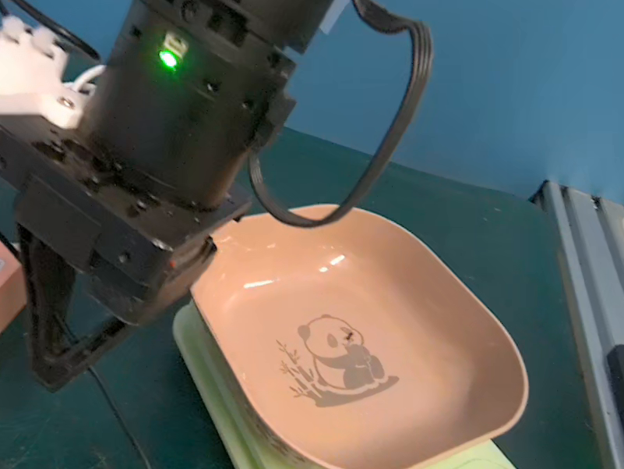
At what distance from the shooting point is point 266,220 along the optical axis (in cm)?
28.1

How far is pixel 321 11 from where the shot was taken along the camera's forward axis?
14.0 centimetres

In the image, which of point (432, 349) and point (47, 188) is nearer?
point (47, 188)

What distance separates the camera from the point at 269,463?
0.220 metres

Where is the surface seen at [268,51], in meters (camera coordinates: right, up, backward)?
(-0.012, 0.045, -0.136)

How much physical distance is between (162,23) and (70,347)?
11.1cm

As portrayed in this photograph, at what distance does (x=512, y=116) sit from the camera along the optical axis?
1.707 ft

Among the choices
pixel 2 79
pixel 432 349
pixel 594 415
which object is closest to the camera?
pixel 2 79

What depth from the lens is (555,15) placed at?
469 mm

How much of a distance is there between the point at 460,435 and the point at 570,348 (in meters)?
0.184

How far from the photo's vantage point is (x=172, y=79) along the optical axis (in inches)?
5.26

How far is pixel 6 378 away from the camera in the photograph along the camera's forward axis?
0.243 metres

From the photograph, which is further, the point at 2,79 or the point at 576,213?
the point at 576,213

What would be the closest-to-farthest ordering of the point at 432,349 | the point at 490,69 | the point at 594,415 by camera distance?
1. the point at 432,349
2. the point at 594,415
3. the point at 490,69

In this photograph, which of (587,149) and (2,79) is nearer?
(2,79)

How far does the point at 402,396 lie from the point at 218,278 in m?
0.103

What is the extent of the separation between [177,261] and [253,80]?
0.160 ft

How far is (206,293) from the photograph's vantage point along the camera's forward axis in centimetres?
24.7

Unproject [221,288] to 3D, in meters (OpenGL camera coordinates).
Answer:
(-0.047, -0.026, -0.260)

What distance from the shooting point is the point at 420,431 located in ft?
0.833

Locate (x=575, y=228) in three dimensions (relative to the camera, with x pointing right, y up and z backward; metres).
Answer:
(0.220, 0.006, -0.515)

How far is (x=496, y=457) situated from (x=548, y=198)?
12.43 inches

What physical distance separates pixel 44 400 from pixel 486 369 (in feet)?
0.706
